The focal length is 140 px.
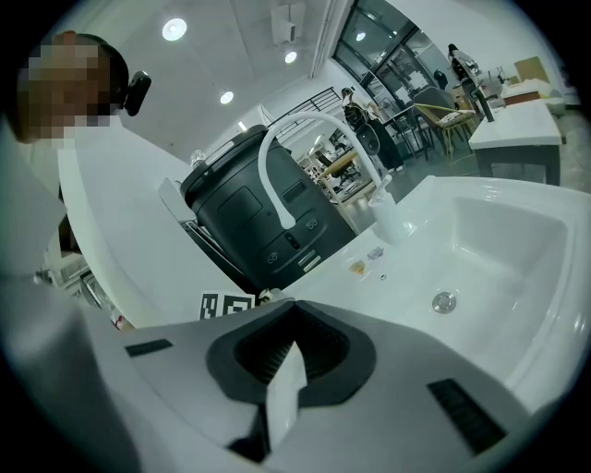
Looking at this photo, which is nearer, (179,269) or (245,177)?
(179,269)

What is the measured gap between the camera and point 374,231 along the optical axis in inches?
13.94

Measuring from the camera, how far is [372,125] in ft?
4.913

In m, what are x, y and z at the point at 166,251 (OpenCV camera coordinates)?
(-0.337, 0.048, 0.284)

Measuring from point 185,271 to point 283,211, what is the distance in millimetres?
308

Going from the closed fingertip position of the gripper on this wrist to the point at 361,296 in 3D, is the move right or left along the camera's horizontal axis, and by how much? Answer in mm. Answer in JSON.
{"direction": "right", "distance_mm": 153}

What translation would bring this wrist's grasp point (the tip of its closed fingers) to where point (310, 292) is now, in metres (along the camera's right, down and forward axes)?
(0.045, 0.103, 0.244)

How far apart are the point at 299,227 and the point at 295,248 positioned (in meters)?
0.091

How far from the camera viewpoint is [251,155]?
52.7cm

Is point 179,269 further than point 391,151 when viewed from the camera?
No

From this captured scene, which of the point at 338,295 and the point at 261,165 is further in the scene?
the point at 338,295

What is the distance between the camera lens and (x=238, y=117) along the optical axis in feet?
13.830

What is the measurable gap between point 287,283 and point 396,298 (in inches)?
18.47

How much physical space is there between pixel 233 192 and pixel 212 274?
0.327 m

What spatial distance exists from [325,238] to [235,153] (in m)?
0.534

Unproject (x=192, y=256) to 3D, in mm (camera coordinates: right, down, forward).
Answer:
(-309, 69, 357)

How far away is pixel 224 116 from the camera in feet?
12.632

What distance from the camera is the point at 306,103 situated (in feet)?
14.129

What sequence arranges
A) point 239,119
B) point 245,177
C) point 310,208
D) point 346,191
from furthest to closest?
point 239,119, point 346,191, point 310,208, point 245,177

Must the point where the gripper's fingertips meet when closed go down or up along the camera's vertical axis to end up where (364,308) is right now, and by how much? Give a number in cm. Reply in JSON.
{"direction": "down", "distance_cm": 11.0}

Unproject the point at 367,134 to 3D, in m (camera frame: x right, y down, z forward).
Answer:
(1.011, -1.394, 1.597)

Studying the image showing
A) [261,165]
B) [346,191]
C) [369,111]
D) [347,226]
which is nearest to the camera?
[261,165]

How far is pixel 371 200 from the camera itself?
293 millimetres

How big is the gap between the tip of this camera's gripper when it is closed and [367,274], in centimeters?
26.3

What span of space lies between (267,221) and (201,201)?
0.982 feet

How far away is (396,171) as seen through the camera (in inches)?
72.97

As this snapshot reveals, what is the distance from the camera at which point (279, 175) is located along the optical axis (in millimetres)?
563
